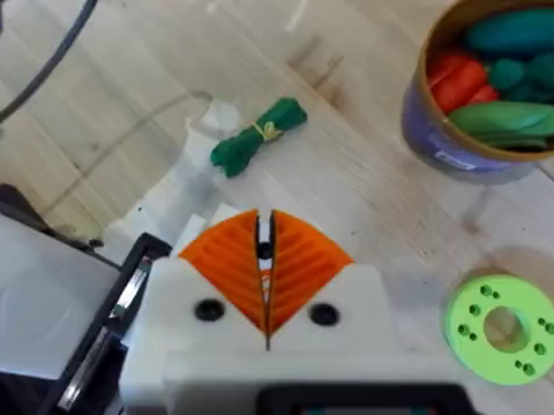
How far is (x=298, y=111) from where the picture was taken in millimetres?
401

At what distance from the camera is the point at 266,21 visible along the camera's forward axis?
0.436 meters

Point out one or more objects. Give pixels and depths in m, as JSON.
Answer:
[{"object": "bucket", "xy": [425, 121], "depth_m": 0.339}, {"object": "lime-green disc", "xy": [507, 329], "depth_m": 0.379}, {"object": "dark green vegetable", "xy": [257, 131], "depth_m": 0.397}]

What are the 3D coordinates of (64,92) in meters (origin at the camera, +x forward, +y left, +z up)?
(0.435, 0.226, 0.122)

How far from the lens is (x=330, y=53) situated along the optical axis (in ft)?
1.401

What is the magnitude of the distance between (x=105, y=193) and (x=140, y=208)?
40mm

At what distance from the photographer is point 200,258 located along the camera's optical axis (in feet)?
0.467

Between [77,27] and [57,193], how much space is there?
0.197 m

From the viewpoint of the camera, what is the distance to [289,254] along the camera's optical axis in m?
0.149

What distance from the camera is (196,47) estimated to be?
0.435m

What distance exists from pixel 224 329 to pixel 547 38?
342 mm

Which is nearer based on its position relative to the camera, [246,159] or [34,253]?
[34,253]

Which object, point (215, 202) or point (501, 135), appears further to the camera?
point (215, 202)

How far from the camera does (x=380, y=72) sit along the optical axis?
422mm

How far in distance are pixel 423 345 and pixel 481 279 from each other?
7.7cm

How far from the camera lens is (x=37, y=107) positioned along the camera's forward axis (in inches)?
17.09

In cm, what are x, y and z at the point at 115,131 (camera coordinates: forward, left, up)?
(42.5, 16.6, 7.8)

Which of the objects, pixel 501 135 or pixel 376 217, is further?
pixel 376 217
